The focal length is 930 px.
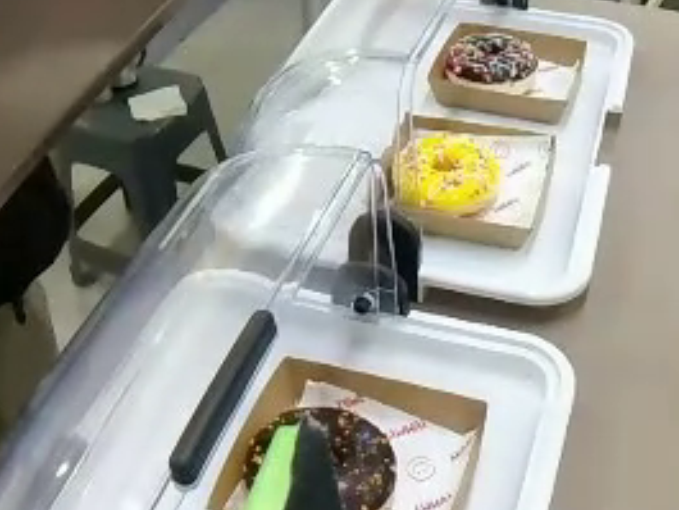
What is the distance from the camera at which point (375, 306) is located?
2.118 ft

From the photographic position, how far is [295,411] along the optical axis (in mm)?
593

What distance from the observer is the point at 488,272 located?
0.70m

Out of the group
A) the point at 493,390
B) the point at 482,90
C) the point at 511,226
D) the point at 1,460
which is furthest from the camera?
the point at 482,90

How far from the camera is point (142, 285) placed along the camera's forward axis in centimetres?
67.8

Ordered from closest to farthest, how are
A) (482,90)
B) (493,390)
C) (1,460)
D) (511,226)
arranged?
(1,460) < (493,390) < (511,226) < (482,90)

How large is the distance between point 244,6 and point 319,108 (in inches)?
95.66

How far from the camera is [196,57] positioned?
2.69m

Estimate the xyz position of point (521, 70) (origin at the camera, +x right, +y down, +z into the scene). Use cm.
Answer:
(17.9, -18.3, 89.8)

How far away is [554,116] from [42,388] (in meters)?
0.53

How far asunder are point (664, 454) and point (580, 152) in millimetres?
326

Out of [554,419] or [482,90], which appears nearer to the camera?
[554,419]

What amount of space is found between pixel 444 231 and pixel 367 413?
0.609ft

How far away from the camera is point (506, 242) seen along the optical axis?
28.44 inches

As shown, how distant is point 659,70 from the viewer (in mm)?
939

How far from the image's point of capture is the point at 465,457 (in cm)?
58.9

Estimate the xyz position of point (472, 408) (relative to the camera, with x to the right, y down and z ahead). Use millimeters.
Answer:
(84, 100, 592)

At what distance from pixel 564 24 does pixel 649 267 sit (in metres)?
0.38

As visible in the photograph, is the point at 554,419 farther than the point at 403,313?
No

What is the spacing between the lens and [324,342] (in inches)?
25.78

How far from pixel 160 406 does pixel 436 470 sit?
193mm

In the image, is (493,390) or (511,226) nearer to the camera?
(493,390)

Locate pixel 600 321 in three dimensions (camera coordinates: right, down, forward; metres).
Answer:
(0.195, 0.052, 0.682)
